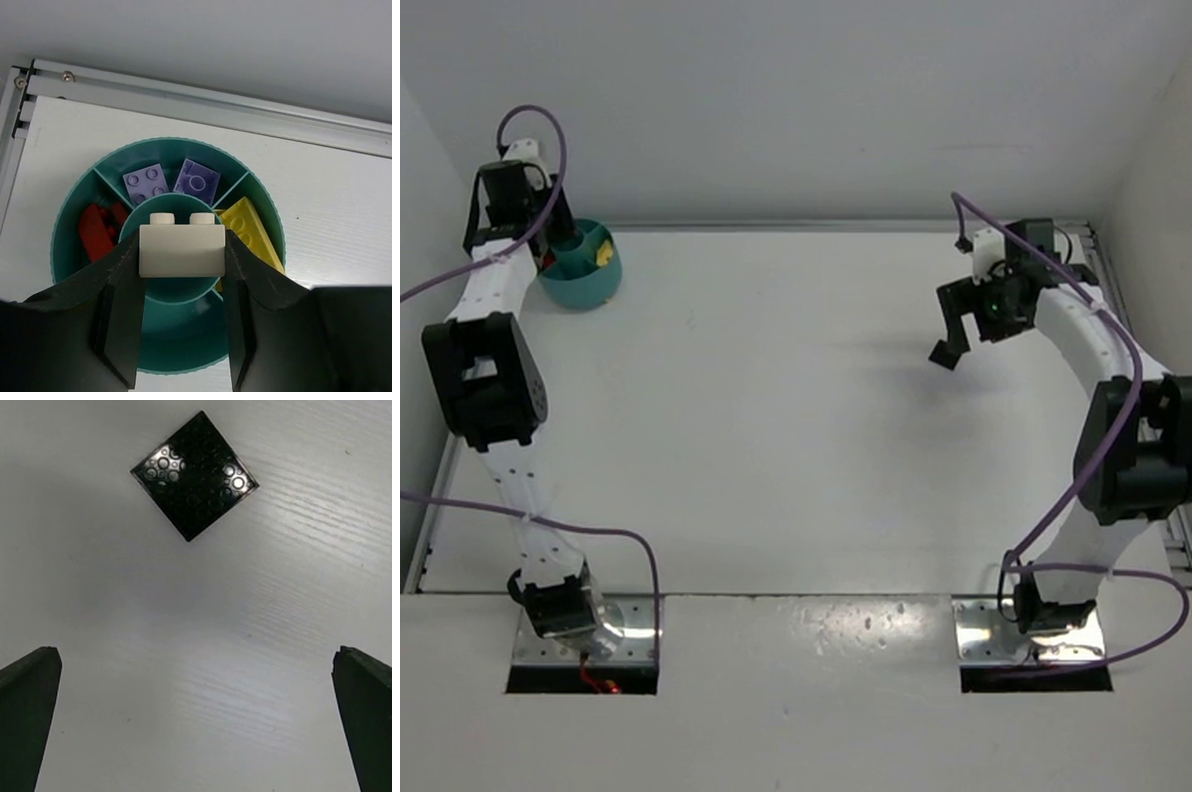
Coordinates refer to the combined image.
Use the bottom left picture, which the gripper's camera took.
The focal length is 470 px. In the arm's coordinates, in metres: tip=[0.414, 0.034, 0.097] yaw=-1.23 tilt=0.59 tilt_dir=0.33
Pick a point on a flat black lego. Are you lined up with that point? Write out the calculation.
Flat black lego: at (195, 476)
Going straight down, the gripper lands at: (195, 574)
Error right in the picture ≈ 0.001 m
Error up in the picture ≈ 0.053 m
Picture right, in the arm's axes = (cos(yaw), sin(yaw)) = (cos(-1.23), sin(-1.23)) = (0.334, -0.942)
Picture up, in the arm's axes = (-sin(yaw), cos(yaw)) = (0.942, 0.334)
Move = error right · picture right + error up · picture up = 0.001 · (0.334, -0.942) + 0.053 · (0.942, 0.334) = (0.050, 0.017) m
Goal = tip + move = (0.414, 0.034) + (0.050, 0.017) = (0.464, 0.051) m
Distance to move = √(0.050² + 0.017²) = 0.053 m
Lined up (within 0.02 m)? 0.053 ≥ 0.02, so no
